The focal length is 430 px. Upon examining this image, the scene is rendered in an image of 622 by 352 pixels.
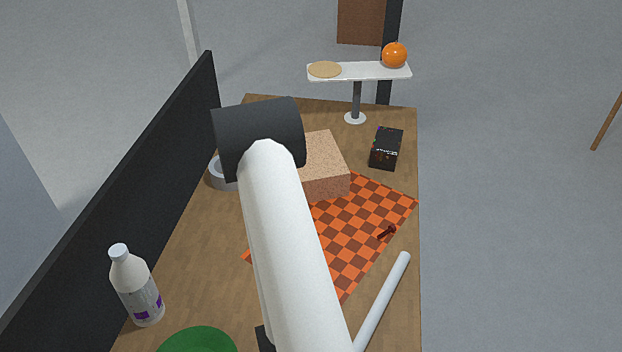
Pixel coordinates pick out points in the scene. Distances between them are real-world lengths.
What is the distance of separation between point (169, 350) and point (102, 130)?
2073 millimetres

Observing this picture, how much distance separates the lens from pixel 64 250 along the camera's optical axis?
0.80 m

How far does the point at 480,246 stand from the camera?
6.164 feet

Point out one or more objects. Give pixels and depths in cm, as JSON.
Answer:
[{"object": "box", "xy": [386, 149], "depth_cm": 113.7}, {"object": "coaster", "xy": [325, 69], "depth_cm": 122.4}, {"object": "bottle", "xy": [135, 287], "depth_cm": 75.0}]

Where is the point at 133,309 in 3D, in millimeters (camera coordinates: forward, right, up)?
(788, -326, -245)

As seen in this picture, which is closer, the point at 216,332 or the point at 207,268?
the point at 216,332

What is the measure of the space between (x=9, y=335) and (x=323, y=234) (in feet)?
2.02

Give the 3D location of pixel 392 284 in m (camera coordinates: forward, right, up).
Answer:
(0.872, 0.167, -0.222)

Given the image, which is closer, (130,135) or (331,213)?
(331,213)

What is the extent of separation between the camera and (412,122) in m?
1.33

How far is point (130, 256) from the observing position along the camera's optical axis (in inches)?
29.14

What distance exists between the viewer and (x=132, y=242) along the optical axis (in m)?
1.03

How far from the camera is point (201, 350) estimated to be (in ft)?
2.61

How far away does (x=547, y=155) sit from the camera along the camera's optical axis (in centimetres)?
232.8

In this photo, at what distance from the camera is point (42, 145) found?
95.46 inches

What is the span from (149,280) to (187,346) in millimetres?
143

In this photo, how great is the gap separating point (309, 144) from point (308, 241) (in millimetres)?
756

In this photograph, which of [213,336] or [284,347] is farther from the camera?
[213,336]
